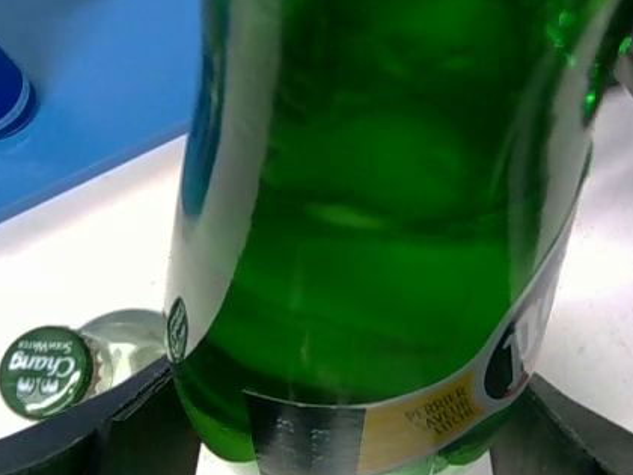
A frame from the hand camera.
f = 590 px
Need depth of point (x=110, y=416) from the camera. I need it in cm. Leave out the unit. 9.7
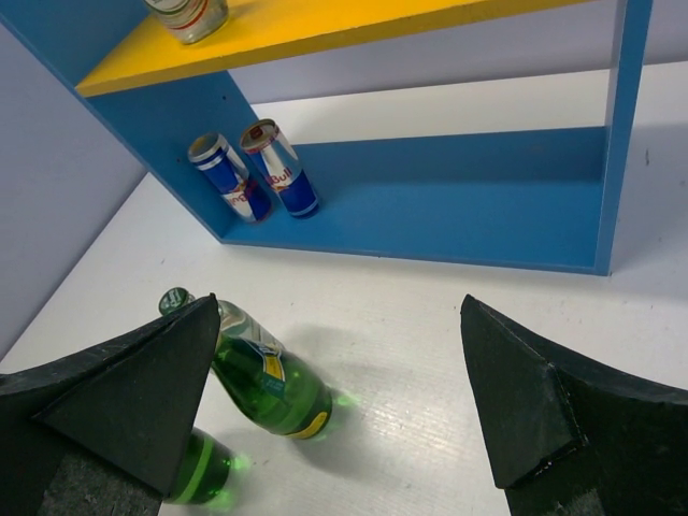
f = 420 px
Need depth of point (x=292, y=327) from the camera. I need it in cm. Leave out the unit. 50.3
